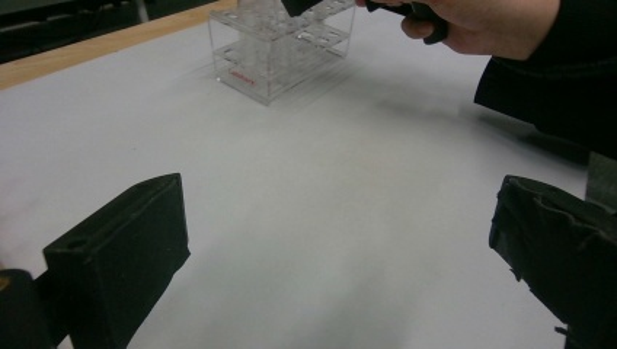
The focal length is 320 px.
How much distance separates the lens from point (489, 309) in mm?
199

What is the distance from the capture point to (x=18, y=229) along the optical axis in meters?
0.211

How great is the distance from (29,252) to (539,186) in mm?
269

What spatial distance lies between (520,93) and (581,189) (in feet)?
0.334

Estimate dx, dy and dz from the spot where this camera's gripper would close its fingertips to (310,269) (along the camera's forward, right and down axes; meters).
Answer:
(0.096, -0.008, 0.055)

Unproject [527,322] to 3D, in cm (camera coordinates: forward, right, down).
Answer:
(19.4, 13.6, 9.1)

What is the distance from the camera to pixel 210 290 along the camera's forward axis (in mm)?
194

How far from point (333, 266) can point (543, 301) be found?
0.148 m

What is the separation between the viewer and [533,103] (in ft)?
0.973

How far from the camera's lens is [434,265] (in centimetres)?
21.8

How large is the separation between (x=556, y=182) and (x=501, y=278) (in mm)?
134

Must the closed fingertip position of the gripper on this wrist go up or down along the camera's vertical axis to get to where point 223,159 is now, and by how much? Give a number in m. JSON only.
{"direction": "up", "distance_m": 0.021}

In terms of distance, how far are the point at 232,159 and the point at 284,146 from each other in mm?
49

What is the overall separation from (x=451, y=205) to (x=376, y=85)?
0.603 ft

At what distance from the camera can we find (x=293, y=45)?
1.092 feet

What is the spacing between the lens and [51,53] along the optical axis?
406 millimetres

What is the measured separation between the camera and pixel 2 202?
0.223 m

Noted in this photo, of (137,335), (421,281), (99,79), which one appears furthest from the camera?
(99,79)

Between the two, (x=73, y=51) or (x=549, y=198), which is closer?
(x=549, y=198)

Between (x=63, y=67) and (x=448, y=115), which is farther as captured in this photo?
(x=63, y=67)

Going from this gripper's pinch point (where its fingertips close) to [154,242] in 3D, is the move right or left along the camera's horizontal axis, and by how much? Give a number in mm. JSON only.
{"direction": "left", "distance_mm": 45}

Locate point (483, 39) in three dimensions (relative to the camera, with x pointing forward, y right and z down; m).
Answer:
(0.275, 0.154, -0.119)

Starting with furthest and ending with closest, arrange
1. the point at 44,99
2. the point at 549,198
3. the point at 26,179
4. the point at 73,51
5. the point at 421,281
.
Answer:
the point at 73,51, the point at 44,99, the point at 26,179, the point at 421,281, the point at 549,198

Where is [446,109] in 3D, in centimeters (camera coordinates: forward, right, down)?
(35.4, 15.4, -7.3)

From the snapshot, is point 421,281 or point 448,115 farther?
point 448,115

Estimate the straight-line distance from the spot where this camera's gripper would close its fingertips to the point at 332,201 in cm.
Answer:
13.8

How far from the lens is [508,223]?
0.267ft
